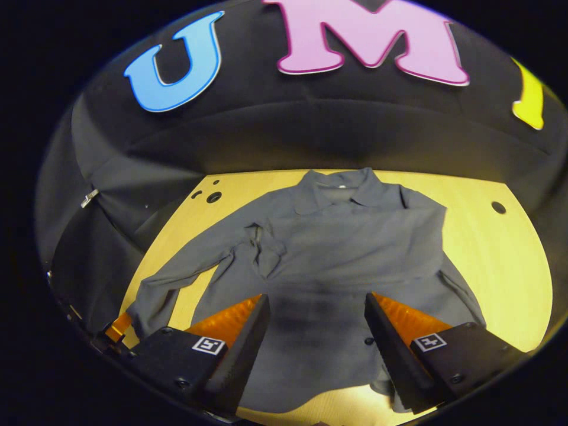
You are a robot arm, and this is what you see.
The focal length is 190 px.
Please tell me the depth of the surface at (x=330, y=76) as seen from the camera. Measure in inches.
About 9.7 in.
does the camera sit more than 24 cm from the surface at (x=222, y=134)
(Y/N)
Y.
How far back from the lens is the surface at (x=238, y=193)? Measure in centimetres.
About 55.0 cm.
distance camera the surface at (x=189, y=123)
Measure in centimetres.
About 41.2 cm.
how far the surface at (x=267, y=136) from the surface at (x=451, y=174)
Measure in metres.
About 0.543 m.
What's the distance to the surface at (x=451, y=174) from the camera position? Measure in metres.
About 0.385 m.
